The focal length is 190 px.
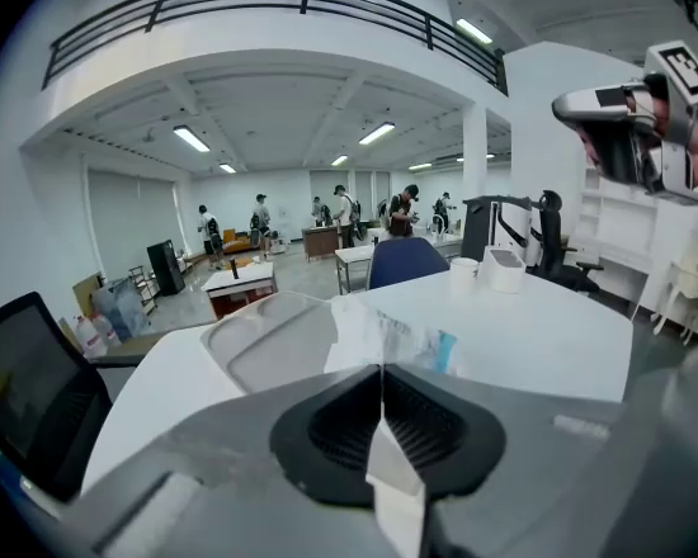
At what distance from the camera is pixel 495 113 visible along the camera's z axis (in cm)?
160.6

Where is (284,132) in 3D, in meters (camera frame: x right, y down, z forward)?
(-1.288, -2.729, 3.000)

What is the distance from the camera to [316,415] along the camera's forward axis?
0.07 m

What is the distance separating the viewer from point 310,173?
5.12 m

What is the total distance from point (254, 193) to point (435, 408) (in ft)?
20.80

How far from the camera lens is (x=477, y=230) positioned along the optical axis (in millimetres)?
1731

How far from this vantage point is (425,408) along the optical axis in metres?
0.07

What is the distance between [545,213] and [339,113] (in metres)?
2.81

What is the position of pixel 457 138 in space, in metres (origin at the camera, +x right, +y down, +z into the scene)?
(2.316, -3.106, 3.157)

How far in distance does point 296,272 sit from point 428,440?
392.7cm

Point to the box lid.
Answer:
[270, 340]

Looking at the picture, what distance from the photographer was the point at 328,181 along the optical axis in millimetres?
5147

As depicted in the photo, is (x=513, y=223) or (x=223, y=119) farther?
(x=223, y=119)

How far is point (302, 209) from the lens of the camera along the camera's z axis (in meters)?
5.64

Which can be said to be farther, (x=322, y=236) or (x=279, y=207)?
(x=279, y=207)

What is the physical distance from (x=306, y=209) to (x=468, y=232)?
4.94 meters

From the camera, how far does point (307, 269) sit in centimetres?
390.3

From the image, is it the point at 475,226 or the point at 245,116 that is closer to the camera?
the point at 475,226
